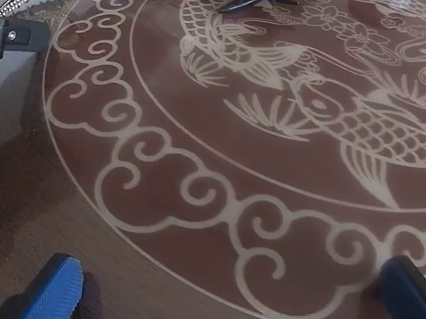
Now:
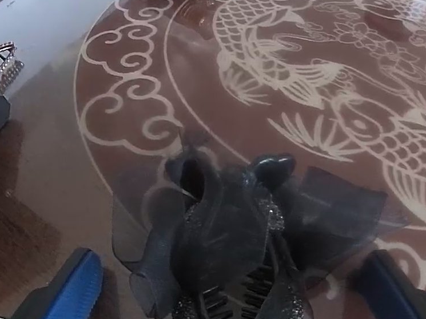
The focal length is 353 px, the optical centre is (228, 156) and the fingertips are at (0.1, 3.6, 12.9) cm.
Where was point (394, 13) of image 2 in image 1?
out of view
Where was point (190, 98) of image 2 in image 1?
[150, 81]
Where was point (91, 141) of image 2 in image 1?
[54, 125]
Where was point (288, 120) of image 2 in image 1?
[244, 101]
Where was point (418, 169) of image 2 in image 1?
[379, 149]
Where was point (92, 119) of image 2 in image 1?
[57, 104]
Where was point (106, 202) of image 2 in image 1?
[64, 181]
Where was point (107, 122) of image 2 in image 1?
[71, 106]
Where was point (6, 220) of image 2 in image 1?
out of view
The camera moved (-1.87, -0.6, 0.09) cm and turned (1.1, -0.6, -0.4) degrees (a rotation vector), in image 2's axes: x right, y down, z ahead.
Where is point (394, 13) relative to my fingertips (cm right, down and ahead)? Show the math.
Match in image 1: out of view, so can't triangulate
Depth ≈ 23.3 cm
Right of the camera ≈ 12.8 cm
Down from the camera ≈ -11.0 cm
Offset = (right, down, depth) - fingertips = (12.8, -11.0, 23.3) - (0.1, 3.6, 12.9) = (12.7, -14.6, 10.4) cm
If I closed now, would that point be between the fingertips? no
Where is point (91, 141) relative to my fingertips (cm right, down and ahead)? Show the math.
Match in image 1: (54, 125)
Lens distortion: too large to triangulate
Depth ≈ 15.7 cm
Right of the camera ≈ -6.4 cm
Down from the camera ≈ -0.7 cm
Offset = (right, down, depth) - fingertips = (-6.4, -0.7, 15.7) - (0.1, 3.6, 12.9) = (-6.5, -4.3, 2.8) cm
If I closed now, would that point be between the fingertips? no
